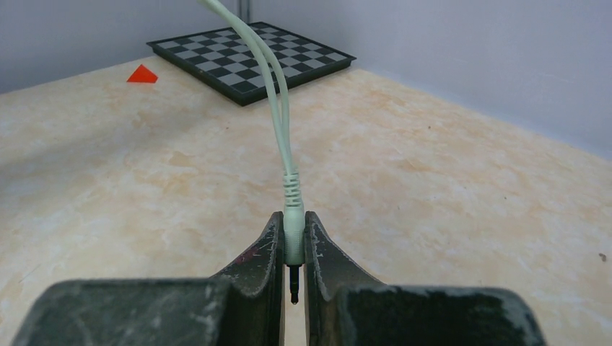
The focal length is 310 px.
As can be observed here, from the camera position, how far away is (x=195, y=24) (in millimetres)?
735

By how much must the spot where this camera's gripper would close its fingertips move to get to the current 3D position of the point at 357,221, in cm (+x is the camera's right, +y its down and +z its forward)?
(6.2, 3.2, 20.1)

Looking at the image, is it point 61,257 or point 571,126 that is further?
point 571,126

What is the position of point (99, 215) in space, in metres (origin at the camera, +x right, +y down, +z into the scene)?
(-0.215, 0.043, 0.323)

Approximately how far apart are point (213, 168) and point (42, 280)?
0.20 metres

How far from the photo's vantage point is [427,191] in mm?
401

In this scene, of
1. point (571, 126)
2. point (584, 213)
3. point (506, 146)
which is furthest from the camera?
point (571, 126)

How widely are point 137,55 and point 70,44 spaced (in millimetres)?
120

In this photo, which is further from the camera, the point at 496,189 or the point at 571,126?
the point at 571,126

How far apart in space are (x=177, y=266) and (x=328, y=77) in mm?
481

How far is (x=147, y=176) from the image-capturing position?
1.224ft

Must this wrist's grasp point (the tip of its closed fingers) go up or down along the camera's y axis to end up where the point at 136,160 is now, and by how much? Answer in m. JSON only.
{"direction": "up", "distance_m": 0.039}

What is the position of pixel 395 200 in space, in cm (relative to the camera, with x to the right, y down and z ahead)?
(10.9, 3.1, 38.2)

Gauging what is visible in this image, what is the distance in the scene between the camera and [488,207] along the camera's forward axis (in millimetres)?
389

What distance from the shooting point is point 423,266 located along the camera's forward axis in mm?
314

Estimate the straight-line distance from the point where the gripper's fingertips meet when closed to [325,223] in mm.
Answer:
200

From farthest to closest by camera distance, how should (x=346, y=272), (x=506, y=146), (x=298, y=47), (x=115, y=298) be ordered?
(x=298, y=47), (x=506, y=146), (x=346, y=272), (x=115, y=298)

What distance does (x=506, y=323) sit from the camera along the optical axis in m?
0.03

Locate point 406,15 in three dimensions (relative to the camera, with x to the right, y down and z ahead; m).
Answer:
(0.199, -0.316, 0.613)

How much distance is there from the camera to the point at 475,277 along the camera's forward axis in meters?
0.31

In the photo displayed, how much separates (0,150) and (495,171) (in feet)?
2.16

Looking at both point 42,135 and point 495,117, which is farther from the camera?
point 495,117

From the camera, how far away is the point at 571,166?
1.564 feet

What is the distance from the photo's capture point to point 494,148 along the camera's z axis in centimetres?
49.6

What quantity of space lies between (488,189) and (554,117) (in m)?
0.26

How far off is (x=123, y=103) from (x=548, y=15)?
2.257ft

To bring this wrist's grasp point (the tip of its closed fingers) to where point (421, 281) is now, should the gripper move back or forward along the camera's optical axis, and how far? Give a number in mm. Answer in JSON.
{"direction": "forward", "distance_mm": 151}
